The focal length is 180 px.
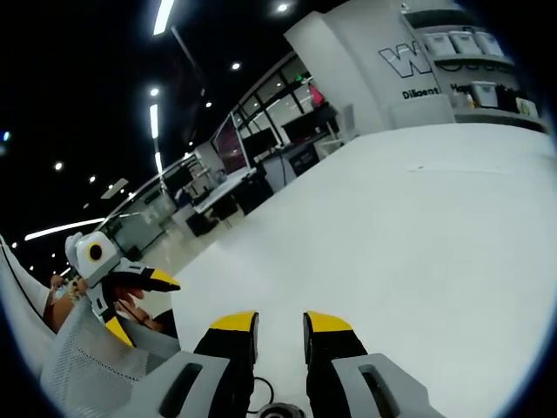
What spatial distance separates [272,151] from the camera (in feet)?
8.945

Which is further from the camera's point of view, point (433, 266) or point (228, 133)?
point (228, 133)

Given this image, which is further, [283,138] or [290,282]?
[283,138]

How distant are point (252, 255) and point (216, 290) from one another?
10.4 centimetres

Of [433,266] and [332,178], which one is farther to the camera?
[332,178]

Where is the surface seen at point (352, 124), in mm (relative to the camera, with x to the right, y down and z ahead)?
(783, -1068, 1715)

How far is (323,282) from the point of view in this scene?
0.737 ft

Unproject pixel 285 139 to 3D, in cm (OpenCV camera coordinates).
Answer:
(9.4, -181.0, 381.7)

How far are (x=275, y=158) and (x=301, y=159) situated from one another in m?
0.314

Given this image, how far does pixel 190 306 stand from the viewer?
12.20 inches

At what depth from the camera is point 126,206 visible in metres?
3.886

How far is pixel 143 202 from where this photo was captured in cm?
416.3

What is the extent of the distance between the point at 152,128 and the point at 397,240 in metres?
3.714

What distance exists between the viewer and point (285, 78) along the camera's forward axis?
2.814m

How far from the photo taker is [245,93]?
3405mm

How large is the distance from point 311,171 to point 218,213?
10.568 ft

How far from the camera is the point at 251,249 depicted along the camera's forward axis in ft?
1.309

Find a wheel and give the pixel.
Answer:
[283, 409]
